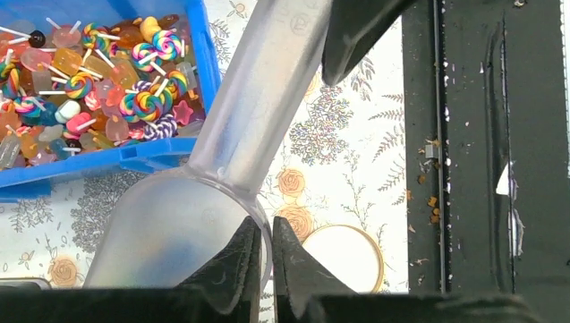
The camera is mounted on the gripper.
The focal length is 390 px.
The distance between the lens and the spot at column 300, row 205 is 15.2 inches.
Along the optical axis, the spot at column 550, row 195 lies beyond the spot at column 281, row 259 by 11.3 inches.
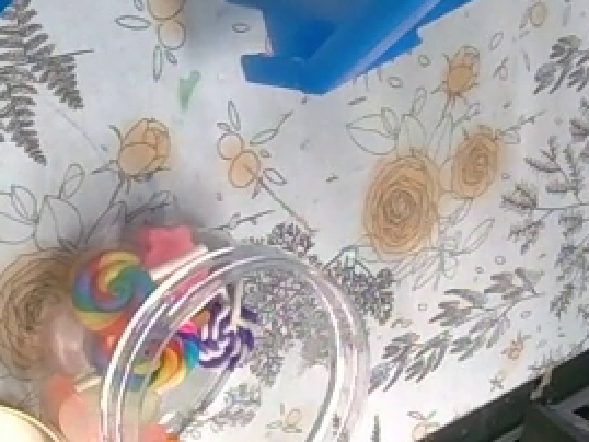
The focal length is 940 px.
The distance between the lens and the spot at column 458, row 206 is 15.2 inches.
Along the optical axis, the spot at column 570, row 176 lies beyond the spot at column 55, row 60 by 6.5 inches.
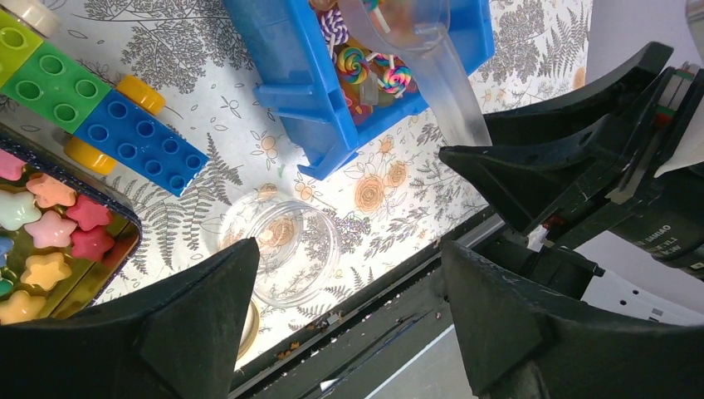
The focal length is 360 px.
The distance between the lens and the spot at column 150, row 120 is 8.0 inches.
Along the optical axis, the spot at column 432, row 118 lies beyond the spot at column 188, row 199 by 5.4 inches.
